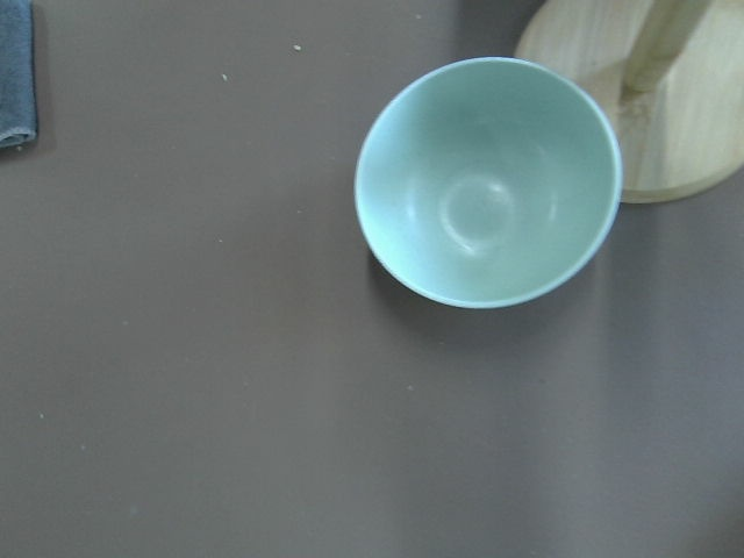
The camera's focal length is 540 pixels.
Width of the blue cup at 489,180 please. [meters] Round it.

Around 0.13 m, I'd say.

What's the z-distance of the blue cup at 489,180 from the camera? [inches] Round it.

I'd estimate 13 in.

